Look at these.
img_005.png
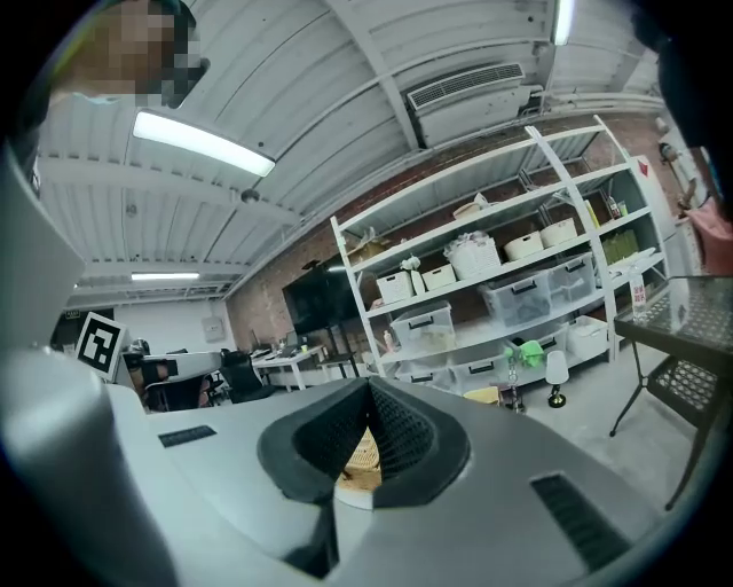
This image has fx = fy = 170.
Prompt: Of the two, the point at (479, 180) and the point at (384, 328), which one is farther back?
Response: point at (384, 328)

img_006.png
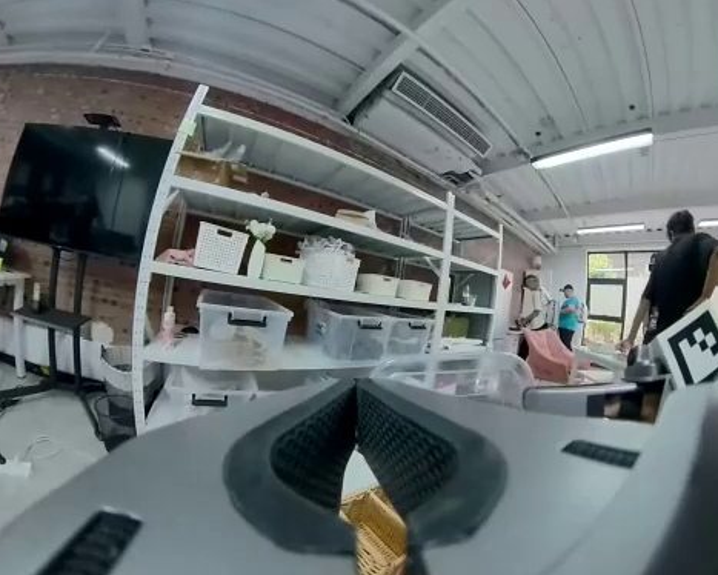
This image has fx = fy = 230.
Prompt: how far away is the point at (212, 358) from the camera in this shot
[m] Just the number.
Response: 0.90

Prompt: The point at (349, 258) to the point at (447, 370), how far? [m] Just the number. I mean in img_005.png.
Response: 1.22

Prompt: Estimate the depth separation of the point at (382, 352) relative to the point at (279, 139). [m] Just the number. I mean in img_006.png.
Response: 0.41

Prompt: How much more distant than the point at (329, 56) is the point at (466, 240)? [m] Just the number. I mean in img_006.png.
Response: 1.44

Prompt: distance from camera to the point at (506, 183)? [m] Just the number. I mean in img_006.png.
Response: 2.97

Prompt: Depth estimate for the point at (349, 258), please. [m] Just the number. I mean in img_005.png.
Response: 1.55

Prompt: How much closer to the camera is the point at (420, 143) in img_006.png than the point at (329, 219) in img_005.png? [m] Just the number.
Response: 0.39

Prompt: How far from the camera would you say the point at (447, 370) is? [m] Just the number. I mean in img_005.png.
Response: 1.14

